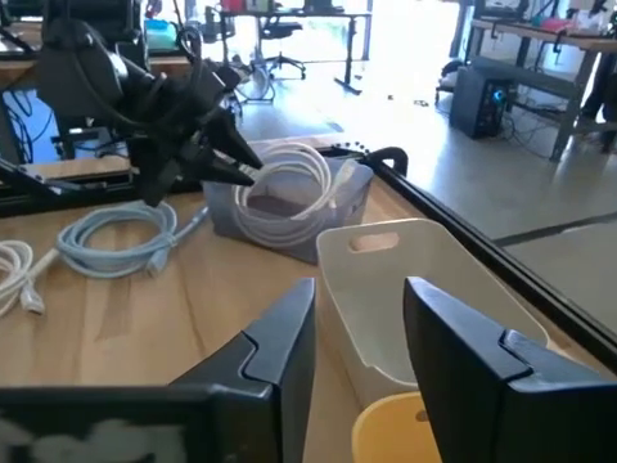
Q1. After going 26 centimeters forward, am I still short of the yellow bin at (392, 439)? Answer yes or no.
A1. No

Q2. Tell me whether the yellow bin is above or below the gripper axis in the wrist view, and how far. [cm] Number only. Use signs: + is down.
A2. 16.9

Q3. Sideways move to line up with the yellow bin, please. [cm] Number only. Positive means left.
A3. -3.1

